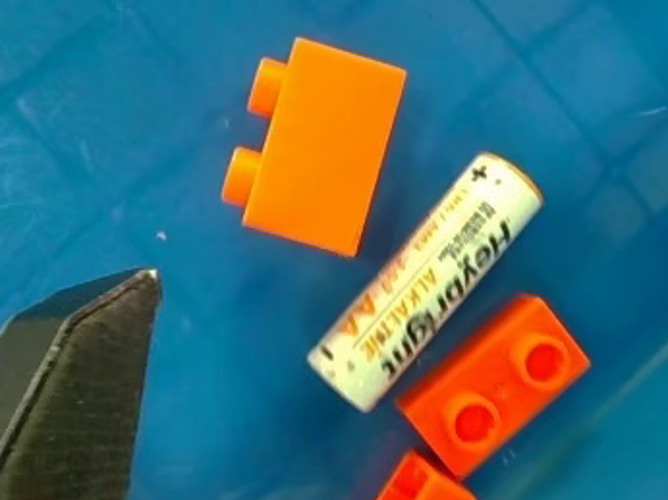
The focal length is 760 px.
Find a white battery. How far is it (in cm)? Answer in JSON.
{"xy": [491, 203], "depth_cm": 14.0}
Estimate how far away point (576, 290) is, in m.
0.158
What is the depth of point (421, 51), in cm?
15.5
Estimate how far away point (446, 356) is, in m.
0.150
